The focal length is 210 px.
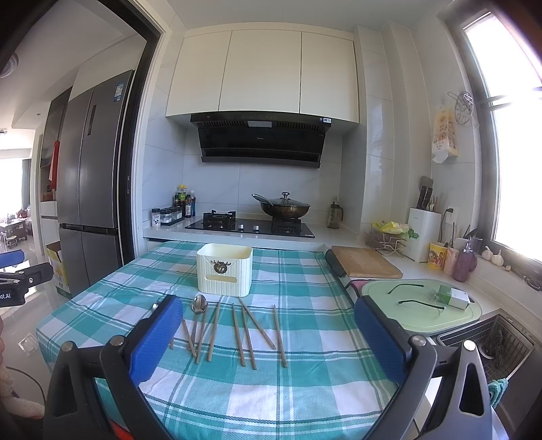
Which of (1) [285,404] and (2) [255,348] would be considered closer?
(1) [285,404]

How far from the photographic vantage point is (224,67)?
102.7 centimetres

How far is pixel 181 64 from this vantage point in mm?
1019

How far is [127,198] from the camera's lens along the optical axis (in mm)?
968

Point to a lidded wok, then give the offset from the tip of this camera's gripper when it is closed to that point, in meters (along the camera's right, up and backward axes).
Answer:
(285,205), offset (0.100, 0.203, -1.067)

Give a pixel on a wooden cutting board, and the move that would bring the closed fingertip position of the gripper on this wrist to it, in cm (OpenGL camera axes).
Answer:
(366, 262), offset (37.3, -7.2, -59.3)

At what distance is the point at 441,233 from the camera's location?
0.75 metres

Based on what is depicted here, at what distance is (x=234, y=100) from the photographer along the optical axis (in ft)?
3.56

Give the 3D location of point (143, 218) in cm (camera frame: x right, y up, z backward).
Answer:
(-73.3, 9.3, -107.4)

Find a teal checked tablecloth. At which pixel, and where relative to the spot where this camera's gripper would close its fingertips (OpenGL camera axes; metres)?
(305, 389), offset (0.066, -0.238, -0.159)

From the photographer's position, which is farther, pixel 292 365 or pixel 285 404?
pixel 292 365

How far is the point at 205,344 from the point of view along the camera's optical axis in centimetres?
38.9

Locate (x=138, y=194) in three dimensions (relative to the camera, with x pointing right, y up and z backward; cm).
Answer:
(-72.8, 22.2, -99.5)

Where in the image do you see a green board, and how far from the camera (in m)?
[423,305], 0.402 m

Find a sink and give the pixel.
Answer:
(491, 342)

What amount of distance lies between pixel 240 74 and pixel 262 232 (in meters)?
1.03

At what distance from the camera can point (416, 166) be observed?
0.85m

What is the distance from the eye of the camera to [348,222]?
1.31m

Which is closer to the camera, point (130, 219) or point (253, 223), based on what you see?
point (130, 219)

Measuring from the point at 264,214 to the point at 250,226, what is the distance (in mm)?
338

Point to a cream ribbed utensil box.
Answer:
(224, 267)

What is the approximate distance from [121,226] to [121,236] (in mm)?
62

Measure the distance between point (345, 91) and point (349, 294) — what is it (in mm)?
1216
